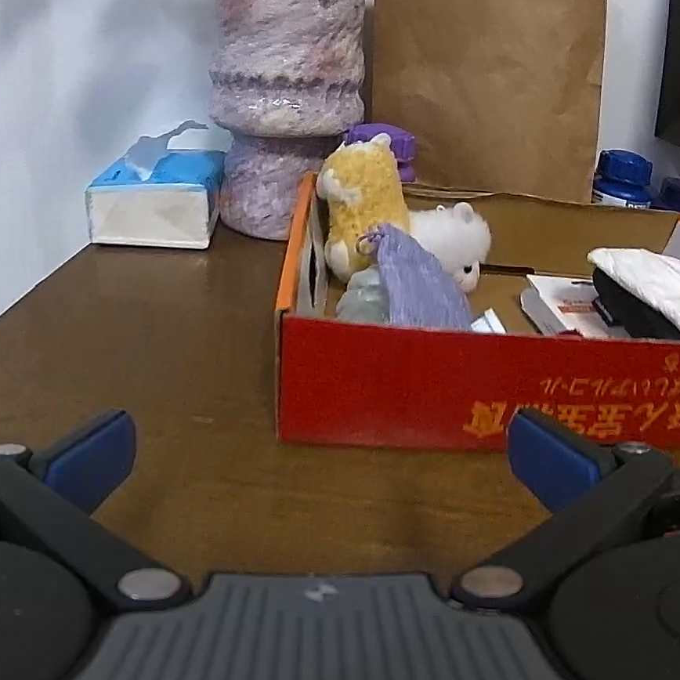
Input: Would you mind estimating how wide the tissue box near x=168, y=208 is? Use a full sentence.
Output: The width of the tissue box near x=168, y=208 is 66 mm.
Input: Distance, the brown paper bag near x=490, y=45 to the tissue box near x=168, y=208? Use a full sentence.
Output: The 3D distance between the brown paper bag near x=490, y=45 and the tissue box near x=168, y=208 comes to 292 mm.
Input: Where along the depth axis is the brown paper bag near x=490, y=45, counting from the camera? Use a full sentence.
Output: In this image, the depth of the brown paper bag near x=490, y=45 is roughly 438 mm.
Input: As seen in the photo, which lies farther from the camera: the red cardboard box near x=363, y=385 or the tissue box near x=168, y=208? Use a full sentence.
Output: Comparing the red cardboard box near x=363, y=385 with the tissue box near x=168, y=208, the object at greater depth is the tissue box.
